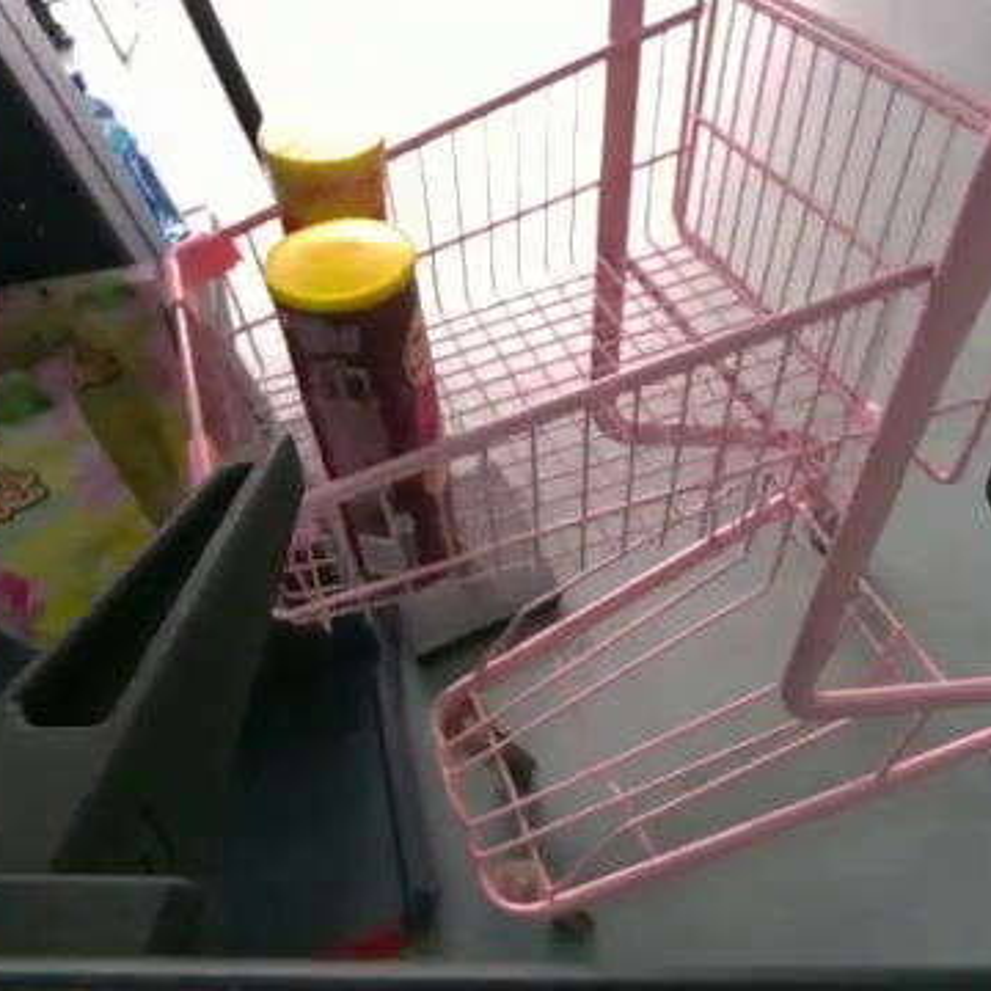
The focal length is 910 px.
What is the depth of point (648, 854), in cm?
100.3
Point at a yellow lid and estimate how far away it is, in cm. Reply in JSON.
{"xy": [339, 265], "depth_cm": 40.3}
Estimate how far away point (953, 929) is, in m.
0.937
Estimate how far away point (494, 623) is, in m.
1.252
